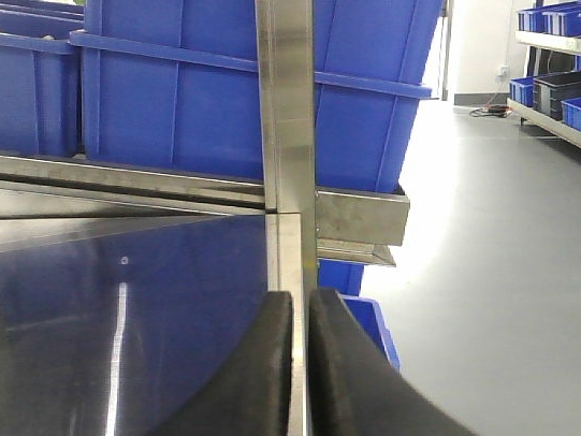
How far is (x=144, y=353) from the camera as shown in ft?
1.31

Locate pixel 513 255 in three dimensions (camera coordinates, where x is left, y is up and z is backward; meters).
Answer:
(-0.946, -0.156, -2.262)

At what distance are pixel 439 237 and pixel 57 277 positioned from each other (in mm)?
2131

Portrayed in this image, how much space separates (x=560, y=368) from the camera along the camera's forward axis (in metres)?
1.59

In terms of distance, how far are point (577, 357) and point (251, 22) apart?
149.8 centimetres

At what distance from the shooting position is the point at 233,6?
2.188 ft

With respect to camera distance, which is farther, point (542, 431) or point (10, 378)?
point (542, 431)

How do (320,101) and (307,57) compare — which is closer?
(307,57)

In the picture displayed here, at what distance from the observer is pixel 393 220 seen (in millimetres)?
727

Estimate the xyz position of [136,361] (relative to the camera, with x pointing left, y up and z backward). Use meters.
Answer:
(0.111, -0.104, -0.393)

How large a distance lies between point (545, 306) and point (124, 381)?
1841mm

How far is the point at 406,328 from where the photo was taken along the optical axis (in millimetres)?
1812

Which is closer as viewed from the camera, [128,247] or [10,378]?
[10,378]

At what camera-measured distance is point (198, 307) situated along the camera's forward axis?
0.46 metres

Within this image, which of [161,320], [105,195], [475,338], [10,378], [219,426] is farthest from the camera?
[475,338]

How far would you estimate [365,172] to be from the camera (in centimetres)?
74.8

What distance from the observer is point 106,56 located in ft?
2.26

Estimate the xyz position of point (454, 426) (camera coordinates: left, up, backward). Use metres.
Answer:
(-0.021, -0.027, -0.069)

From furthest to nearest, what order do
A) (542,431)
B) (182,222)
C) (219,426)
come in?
1. (542,431)
2. (182,222)
3. (219,426)

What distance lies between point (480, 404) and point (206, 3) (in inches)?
50.57

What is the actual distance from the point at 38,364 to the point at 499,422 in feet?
4.35

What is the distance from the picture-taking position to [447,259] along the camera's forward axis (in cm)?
225.5

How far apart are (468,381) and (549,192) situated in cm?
172.3
